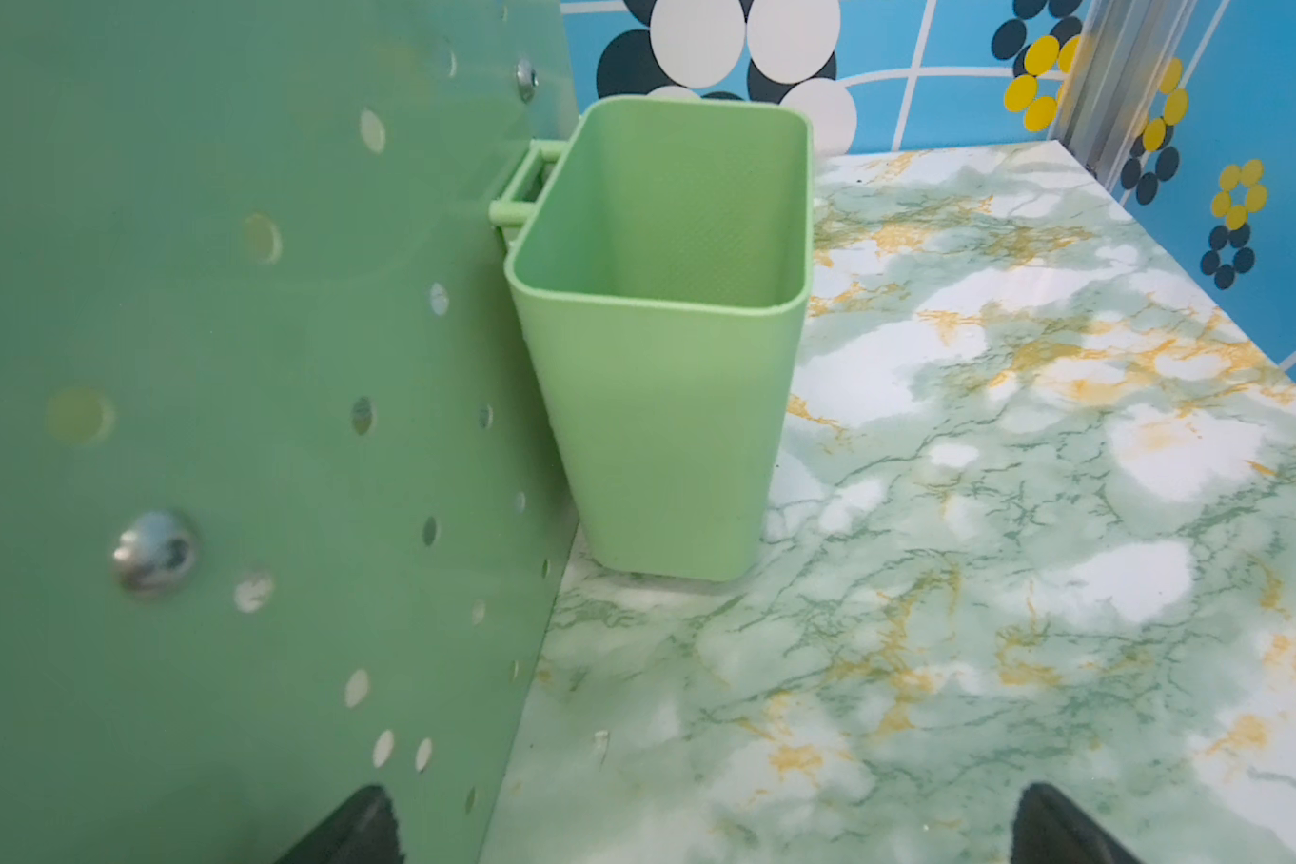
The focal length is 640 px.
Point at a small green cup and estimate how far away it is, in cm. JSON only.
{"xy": [657, 343], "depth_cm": 13.0}
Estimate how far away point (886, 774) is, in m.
0.172
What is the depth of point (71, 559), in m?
0.061
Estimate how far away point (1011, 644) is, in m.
0.195
